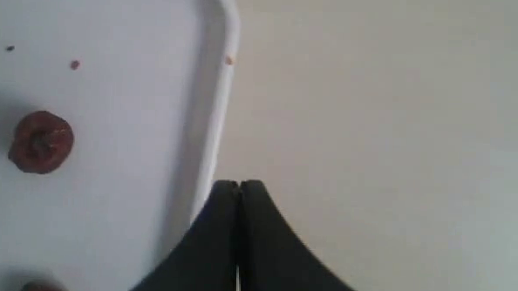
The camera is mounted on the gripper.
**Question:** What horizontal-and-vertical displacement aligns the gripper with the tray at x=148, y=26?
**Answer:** 4.3 centimetres to the left and 2.7 centimetres up.

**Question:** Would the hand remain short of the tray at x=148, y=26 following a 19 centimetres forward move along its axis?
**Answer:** No.

